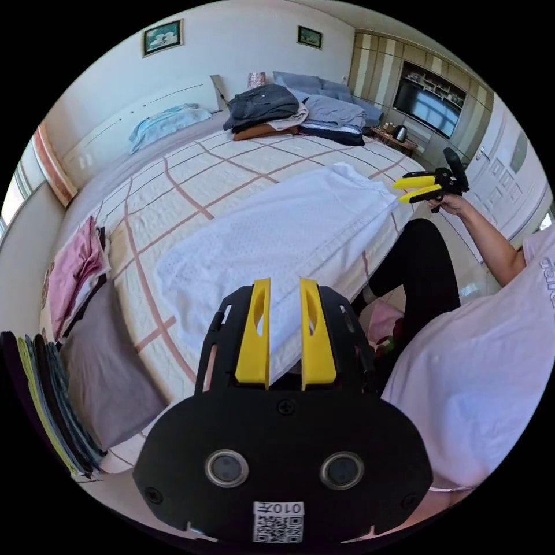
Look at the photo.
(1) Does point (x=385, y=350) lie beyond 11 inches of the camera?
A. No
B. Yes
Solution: B
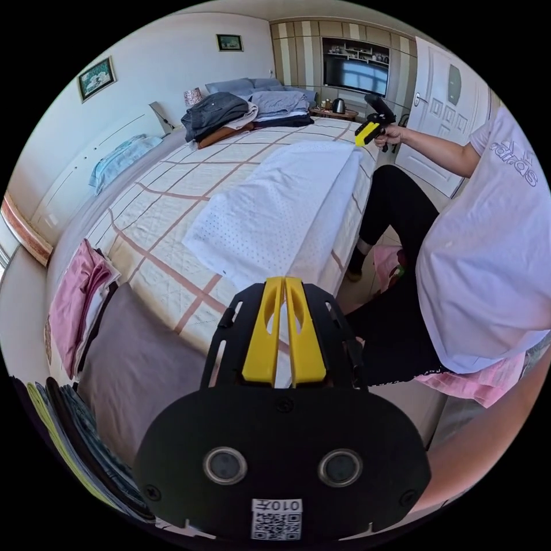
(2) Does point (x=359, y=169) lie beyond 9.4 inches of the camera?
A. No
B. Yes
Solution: B
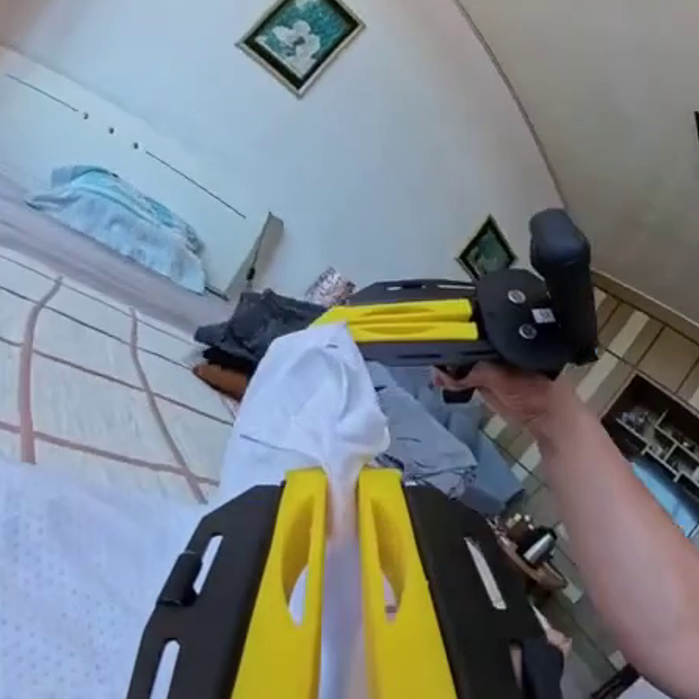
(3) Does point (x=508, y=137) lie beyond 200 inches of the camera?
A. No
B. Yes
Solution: A
